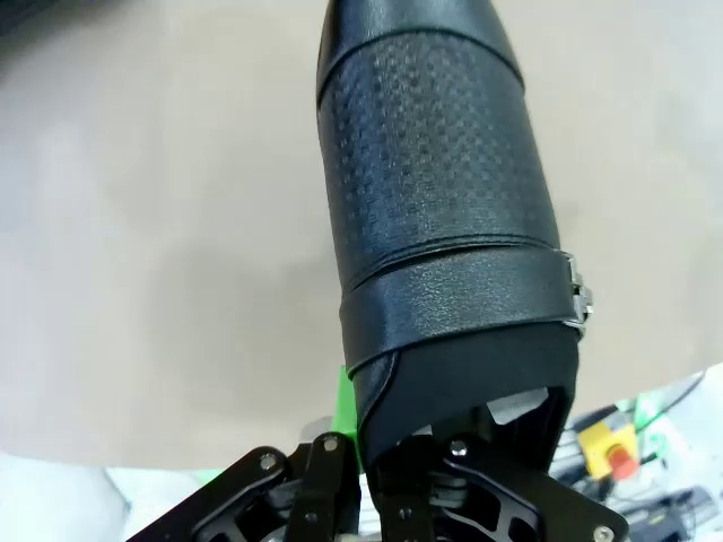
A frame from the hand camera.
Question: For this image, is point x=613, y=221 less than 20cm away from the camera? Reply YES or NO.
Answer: NO

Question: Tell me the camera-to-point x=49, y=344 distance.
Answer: 29.8cm

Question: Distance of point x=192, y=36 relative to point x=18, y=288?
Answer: 26.9cm

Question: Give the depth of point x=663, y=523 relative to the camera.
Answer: 57.8cm

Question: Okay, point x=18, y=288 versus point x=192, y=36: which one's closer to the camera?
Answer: point x=192, y=36

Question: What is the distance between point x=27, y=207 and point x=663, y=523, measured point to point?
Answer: 112.3cm

